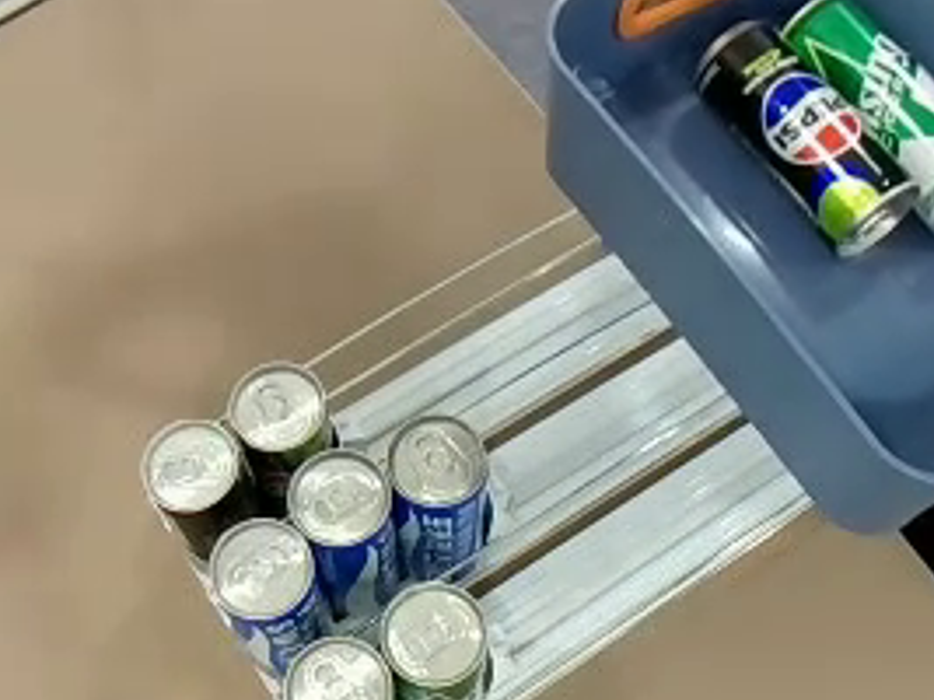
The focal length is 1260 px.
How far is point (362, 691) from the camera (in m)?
0.578
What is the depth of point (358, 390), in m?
0.784
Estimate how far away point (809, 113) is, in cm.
59.4
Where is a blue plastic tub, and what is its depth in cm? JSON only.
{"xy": [911, 369], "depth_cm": 61.9}
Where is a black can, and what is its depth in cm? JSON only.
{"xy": [792, 117], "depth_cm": 59.7}
